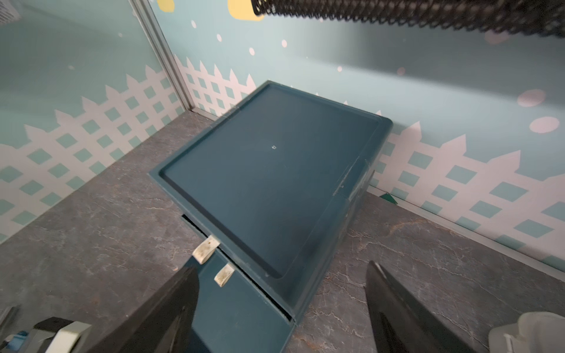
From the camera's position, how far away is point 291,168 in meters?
0.198

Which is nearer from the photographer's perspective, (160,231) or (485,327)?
(485,327)

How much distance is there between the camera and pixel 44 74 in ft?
1.436

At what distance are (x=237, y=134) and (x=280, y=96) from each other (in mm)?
87

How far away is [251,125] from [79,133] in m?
0.567

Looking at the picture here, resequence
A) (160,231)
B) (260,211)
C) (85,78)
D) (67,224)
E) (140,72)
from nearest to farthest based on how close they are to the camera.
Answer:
(260,211) < (160,231) < (67,224) < (85,78) < (140,72)

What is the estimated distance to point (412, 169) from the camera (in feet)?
1.244

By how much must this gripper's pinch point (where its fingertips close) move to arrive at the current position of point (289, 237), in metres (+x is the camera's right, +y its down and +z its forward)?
(0.008, -0.002, 0.060)

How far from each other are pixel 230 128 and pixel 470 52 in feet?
1.012

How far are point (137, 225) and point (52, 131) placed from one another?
0.317 meters

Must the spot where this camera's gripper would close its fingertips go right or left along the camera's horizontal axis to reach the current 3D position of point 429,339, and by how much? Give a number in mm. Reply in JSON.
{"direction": "right", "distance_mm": 43}

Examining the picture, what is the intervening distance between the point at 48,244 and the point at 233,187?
52.9 centimetres

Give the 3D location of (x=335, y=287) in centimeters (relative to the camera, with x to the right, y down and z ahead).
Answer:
(9.4, 18.0, 32.6)

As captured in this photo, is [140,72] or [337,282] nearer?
[337,282]

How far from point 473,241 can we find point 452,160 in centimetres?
14.4

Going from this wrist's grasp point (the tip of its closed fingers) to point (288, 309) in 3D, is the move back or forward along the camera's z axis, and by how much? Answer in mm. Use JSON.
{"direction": "forward", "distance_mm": 30}

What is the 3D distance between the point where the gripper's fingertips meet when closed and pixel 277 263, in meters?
0.049

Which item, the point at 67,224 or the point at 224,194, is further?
the point at 67,224

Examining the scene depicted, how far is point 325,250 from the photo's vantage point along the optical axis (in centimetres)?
15.0

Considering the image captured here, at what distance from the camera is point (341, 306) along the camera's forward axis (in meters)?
0.310

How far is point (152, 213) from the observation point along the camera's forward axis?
0.450 m

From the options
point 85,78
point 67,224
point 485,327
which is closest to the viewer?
point 485,327

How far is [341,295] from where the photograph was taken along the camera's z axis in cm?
31.8

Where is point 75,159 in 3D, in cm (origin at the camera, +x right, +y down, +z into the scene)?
(-55.1, -2.8, 53.6)

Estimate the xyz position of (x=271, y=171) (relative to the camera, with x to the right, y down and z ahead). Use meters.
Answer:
(-0.007, 0.001, 0.199)

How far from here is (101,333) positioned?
31.9cm

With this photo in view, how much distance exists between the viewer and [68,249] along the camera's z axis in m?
0.415
